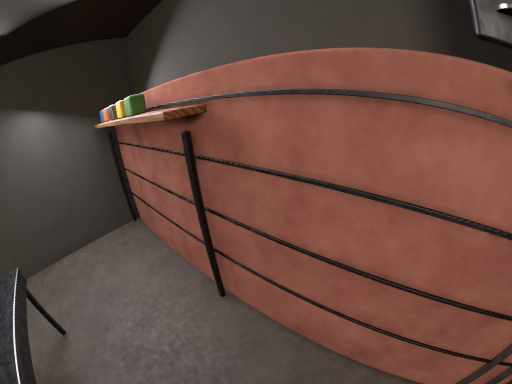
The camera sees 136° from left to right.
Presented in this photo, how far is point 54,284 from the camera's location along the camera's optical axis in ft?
5.982

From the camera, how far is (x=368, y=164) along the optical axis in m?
0.710

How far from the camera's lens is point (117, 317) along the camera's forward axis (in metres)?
1.598

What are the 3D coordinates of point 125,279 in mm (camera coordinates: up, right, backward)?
(-1033, -1541, -2083)

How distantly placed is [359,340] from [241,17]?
7.648 feet

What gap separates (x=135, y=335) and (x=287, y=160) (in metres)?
1.973

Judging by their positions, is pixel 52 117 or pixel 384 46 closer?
pixel 384 46

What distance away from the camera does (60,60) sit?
1.672 meters

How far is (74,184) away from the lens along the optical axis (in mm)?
2362

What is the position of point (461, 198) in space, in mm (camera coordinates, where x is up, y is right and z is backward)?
(-22, 704, -502)

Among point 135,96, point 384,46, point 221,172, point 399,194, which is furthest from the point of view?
point 135,96

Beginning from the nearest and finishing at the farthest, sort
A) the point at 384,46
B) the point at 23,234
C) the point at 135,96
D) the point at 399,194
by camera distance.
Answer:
the point at 399,194 < the point at 384,46 < the point at 135,96 < the point at 23,234

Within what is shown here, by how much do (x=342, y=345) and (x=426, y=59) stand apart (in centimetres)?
169.9

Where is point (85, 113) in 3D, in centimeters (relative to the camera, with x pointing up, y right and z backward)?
(111.5, -242.2, -225.3)

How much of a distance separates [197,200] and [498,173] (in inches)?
62.43

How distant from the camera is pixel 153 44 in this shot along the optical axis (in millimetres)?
1917

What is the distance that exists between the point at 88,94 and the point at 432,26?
365.9 centimetres

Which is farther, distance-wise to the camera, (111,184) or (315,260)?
(111,184)

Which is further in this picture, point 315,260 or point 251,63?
point 315,260

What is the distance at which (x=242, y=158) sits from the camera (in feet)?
3.679

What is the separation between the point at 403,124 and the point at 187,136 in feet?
3.704

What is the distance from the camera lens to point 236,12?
116.7cm

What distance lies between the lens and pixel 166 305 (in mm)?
1801
